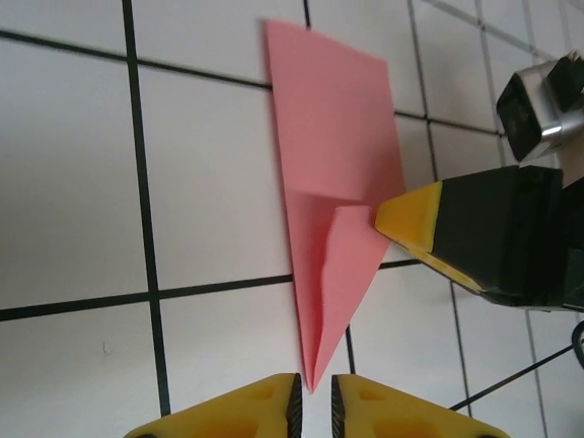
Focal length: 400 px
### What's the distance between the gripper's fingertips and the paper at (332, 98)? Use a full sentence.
The Euclidean distance from the gripper fingertips to the paper is 18.6 cm.

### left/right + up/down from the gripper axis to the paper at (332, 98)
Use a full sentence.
The sideways and vertical offset from the gripper's axis to the paper at (332, 98) is 1.0 cm to the right and 4.5 cm up.

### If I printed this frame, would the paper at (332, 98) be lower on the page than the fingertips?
No.

